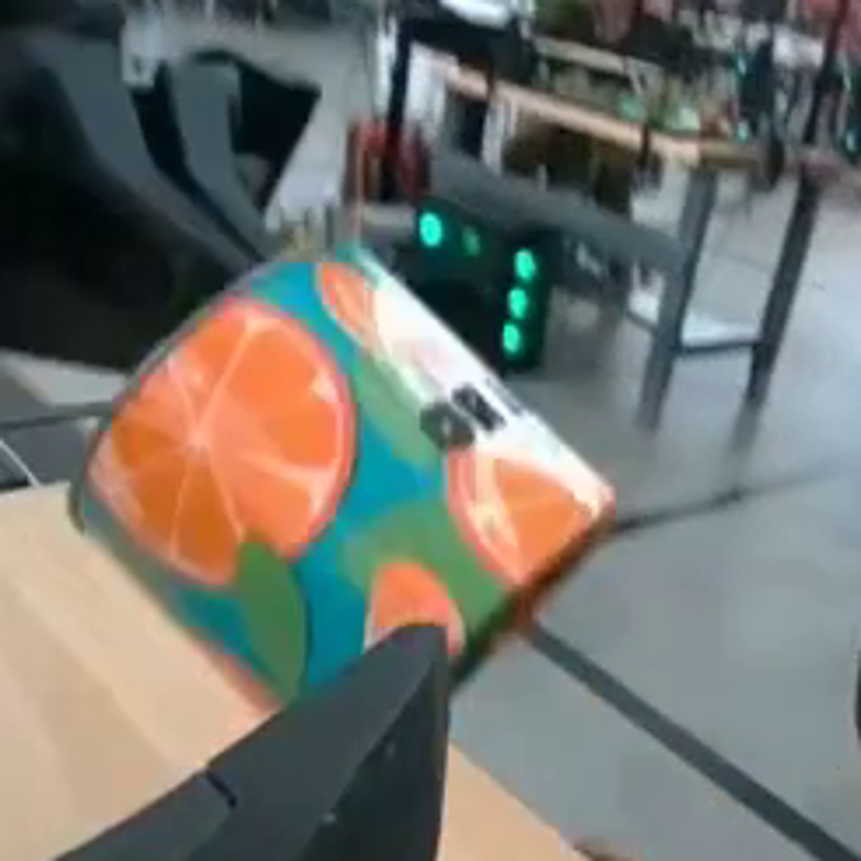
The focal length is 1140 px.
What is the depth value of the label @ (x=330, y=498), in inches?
It's roughly 5.9 inches from the lens.
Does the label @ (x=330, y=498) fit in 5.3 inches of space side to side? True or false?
True
